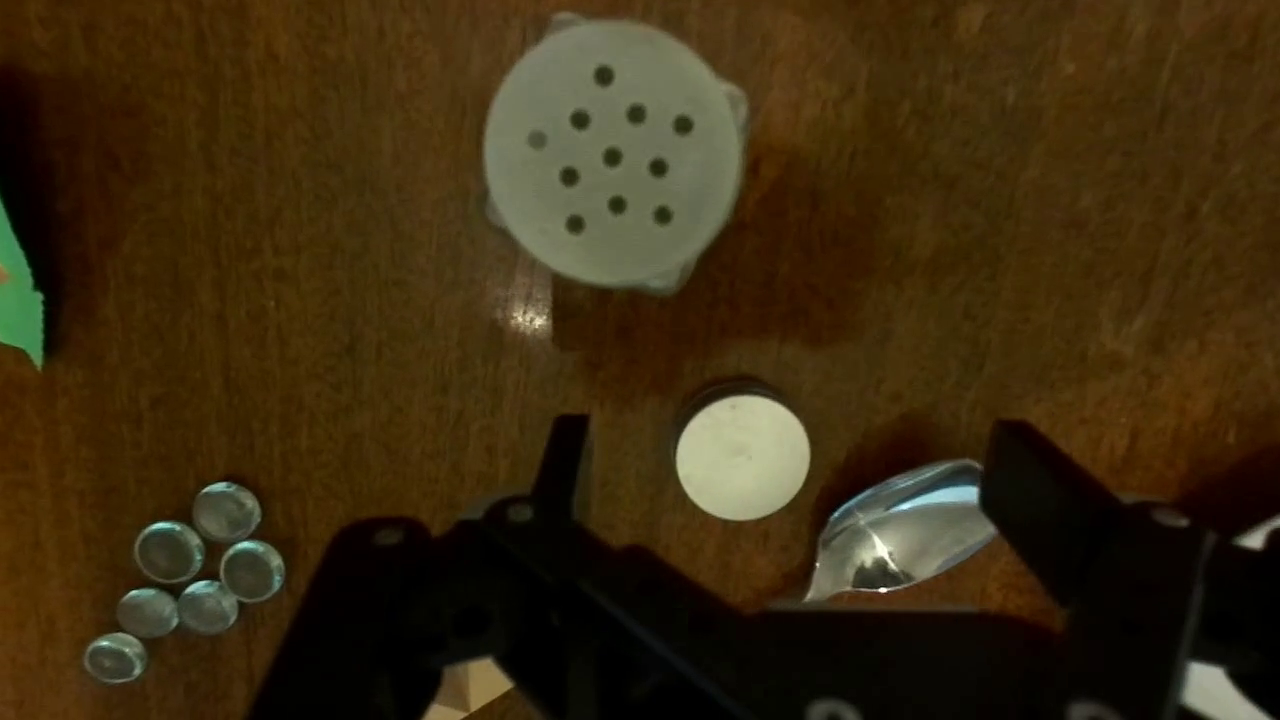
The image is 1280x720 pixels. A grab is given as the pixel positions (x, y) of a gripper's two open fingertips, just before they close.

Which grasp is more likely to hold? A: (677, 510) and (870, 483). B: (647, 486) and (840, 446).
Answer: B

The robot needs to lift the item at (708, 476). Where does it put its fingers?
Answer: [[647, 484], [832, 410]]

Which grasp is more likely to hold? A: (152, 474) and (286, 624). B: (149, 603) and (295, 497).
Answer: A

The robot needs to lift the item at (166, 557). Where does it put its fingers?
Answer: [[141, 485], [296, 614]]

